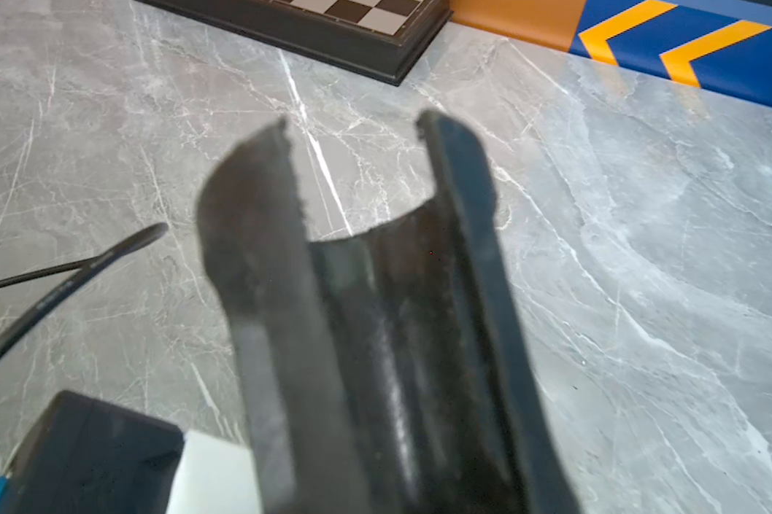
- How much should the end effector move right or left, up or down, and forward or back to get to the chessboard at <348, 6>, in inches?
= left 1, then up 2, then forward 17
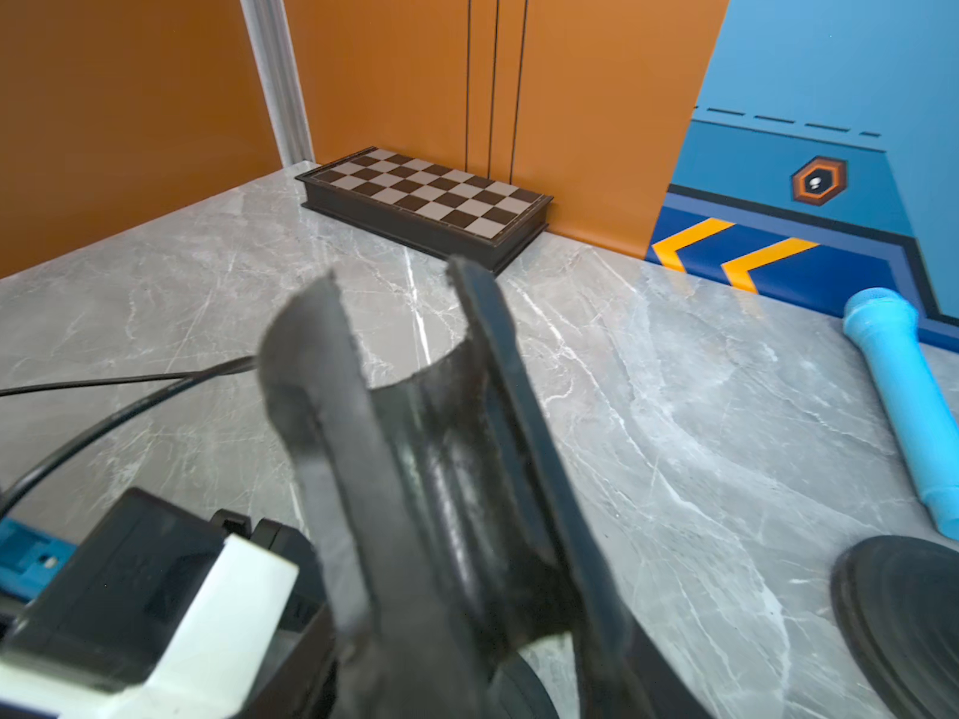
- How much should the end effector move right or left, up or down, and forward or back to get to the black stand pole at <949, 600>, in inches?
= right 10, then down 5, then forward 3
